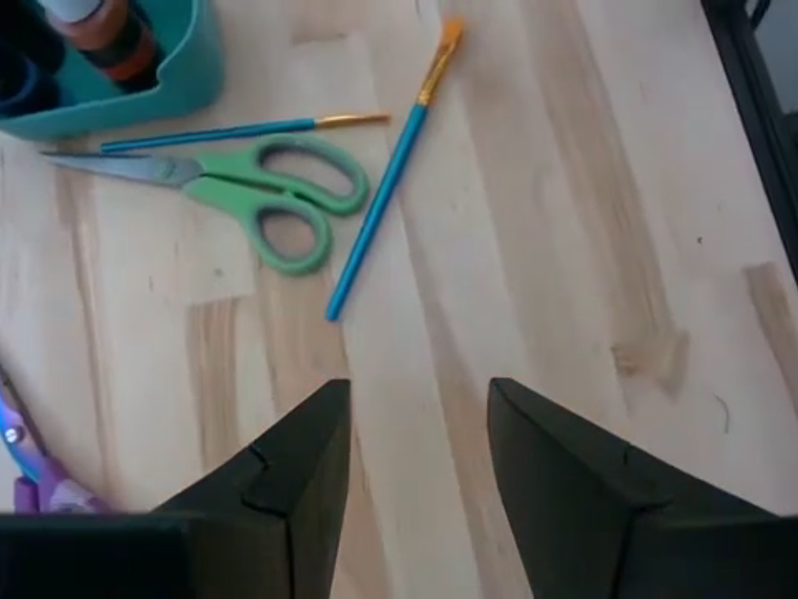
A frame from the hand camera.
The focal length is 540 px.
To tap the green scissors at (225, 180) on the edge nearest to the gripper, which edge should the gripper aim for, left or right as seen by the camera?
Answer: right
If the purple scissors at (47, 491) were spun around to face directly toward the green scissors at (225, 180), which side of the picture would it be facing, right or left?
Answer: right
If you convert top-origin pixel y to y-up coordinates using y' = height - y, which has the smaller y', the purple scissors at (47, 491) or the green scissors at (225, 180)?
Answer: the purple scissors
